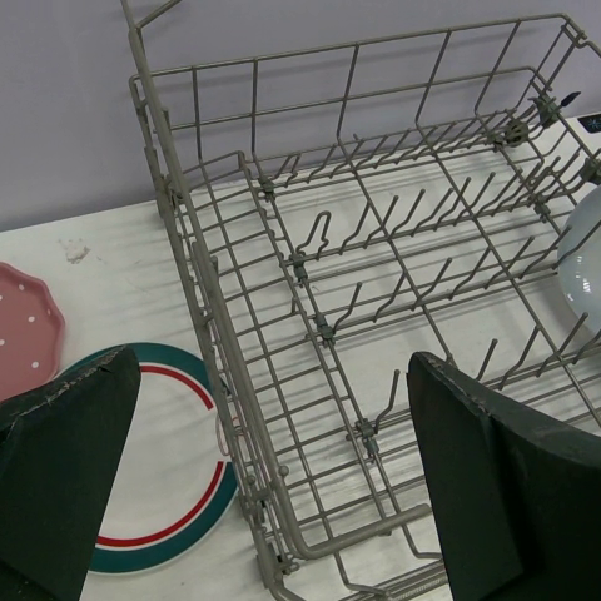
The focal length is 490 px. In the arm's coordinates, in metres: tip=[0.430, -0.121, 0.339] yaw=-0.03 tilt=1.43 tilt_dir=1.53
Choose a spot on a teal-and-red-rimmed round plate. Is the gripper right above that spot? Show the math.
Teal-and-red-rimmed round plate: at (174, 488)
Where the gripper would land: (258, 454)
Gap right in the picture ≈ -0.067 m
Gap up in the picture ≈ 0.020 m (as if seen from straight overhead; perspective puts the point's pixel below the landing spot)
Picture right, in the arm's axes = (cos(yaw), sin(yaw)) = (cos(-0.03), sin(-0.03)) = (1.000, -0.030)
Picture up, in the arm's axes = (-sin(yaw), cos(yaw)) = (0.030, 1.000)
Move = gap right × picture right + gap up × picture up = -0.067 × (1.000, -0.030) + 0.020 × (0.030, 1.000) = (-0.066, 0.022) m
New position = tip + move = (0.430, -0.121) + (-0.066, 0.022) = (0.364, -0.099) m
Distance to move = √((-0.066)² + 0.022²) = 0.070 m
Lined up (within 0.02 m)? 0.070 ≥ 0.02, so no
